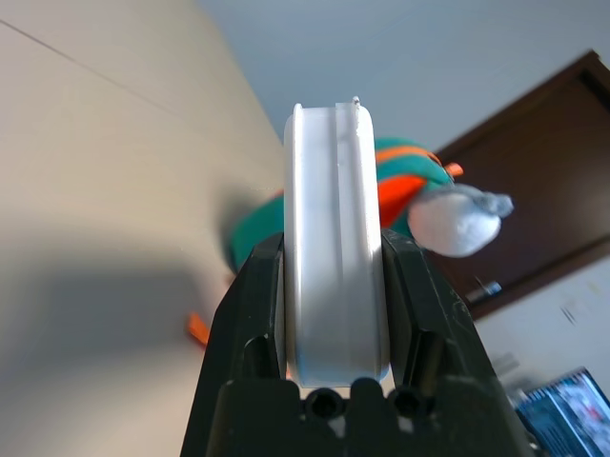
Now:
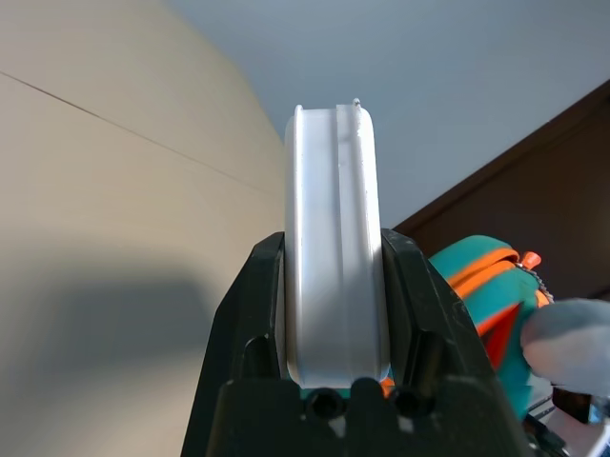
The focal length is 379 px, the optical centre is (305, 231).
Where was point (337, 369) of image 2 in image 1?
moved
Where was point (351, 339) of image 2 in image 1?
moved
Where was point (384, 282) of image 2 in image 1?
on the gripper
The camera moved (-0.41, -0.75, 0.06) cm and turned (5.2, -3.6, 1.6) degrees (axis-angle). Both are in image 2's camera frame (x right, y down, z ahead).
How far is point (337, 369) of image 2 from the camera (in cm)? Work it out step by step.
Same point in image 1: it moved, so can't triangulate
Depth ≈ 10.1 cm
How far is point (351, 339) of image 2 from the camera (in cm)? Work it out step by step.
Same point in image 1: it moved, so can't triangulate
Depth ≈ 10.3 cm
